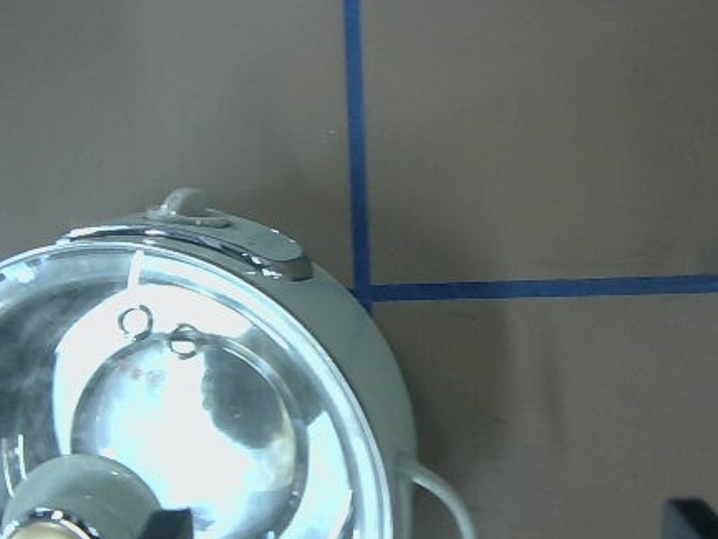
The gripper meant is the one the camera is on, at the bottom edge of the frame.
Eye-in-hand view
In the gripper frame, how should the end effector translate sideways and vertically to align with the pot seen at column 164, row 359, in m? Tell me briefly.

Move 0.12 m left and 0.03 m down.

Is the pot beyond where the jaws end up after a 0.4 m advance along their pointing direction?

No

